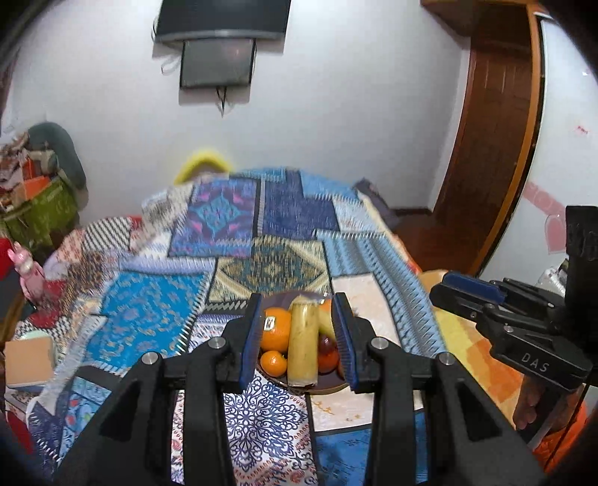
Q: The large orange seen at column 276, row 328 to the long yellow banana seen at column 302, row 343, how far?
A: ~4.4 centimetres
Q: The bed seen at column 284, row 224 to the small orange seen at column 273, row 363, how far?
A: ~36.6 centimetres
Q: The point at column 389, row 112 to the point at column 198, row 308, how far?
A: ~176.0 centimetres
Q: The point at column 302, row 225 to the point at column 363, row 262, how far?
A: ~17.3 centimetres
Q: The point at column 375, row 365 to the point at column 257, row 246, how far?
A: ~44.9 centimetres
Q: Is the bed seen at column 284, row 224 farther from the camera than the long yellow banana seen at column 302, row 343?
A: yes
